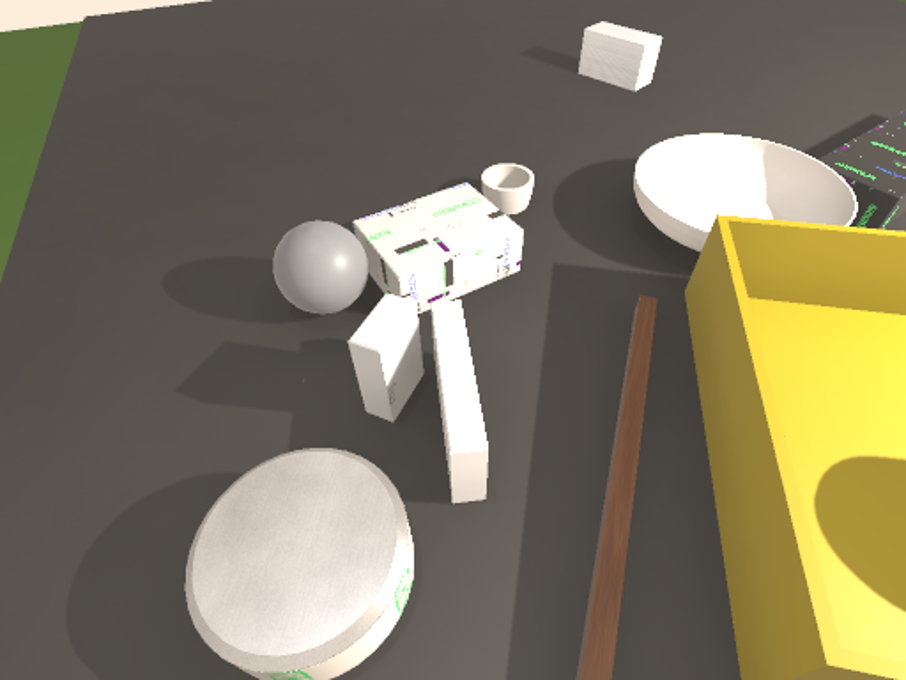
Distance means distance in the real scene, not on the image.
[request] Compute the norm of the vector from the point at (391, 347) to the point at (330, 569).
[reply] 97 mm
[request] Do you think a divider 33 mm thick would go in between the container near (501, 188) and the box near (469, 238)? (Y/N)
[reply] N
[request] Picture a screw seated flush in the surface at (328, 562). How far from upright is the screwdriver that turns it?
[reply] 0 deg
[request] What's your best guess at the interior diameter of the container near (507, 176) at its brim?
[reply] 34 mm
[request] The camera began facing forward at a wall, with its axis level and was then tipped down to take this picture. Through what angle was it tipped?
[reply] 48 deg
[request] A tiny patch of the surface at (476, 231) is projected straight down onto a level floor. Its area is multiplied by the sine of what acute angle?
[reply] 90 deg
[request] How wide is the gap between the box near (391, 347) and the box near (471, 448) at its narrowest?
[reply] 7 mm
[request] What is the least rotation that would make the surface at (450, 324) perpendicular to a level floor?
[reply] 90 deg
